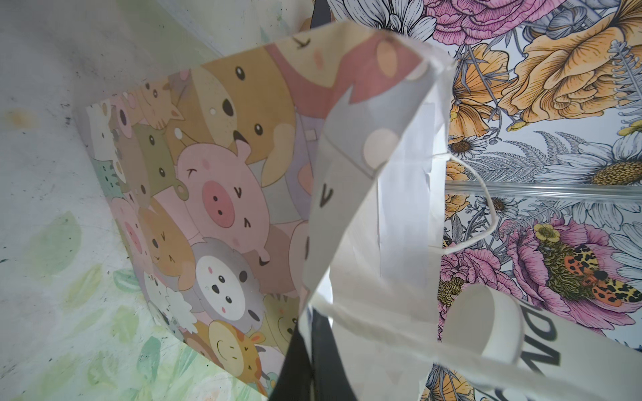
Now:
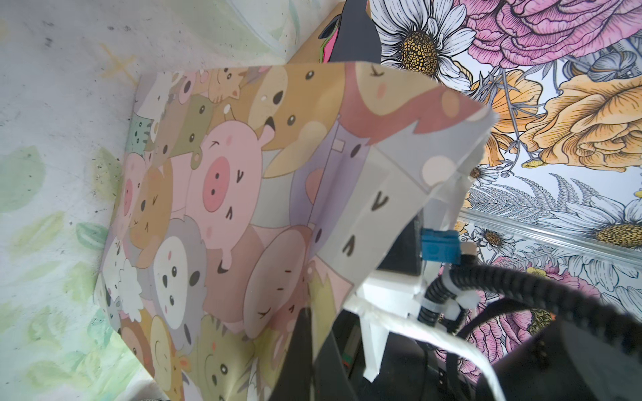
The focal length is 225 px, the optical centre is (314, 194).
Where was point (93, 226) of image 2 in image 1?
[127, 271]
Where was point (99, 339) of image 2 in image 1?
[148, 374]
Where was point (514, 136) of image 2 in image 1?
[493, 104]
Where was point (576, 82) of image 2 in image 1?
[538, 43]
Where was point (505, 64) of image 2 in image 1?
[469, 41]
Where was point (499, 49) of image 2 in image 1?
[460, 29]
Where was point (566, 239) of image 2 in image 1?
[565, 189]
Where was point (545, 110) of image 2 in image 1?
[515, 75]
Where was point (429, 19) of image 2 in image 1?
[391, 16]
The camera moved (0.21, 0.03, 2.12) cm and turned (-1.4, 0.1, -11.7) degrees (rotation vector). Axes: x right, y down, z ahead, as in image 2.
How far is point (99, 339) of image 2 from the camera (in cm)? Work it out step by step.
Same point in image 1: (148, 374)
Lens distortion: small, but non-square pixels can throw off triangulation
Estimated depth ≈ 21.6 cm
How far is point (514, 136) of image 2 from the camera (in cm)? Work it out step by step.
Same point in image 1: (493, 104)
Lens distortion: small
With the camera's turn undone = (493, 104) rotated by (1.4, -0.1, 11.7) degrees = (509, 136)
Disparity in x = 509 - 514 = -5 px, too small to triangulate
Estimated depth ≈ 54.0 cm
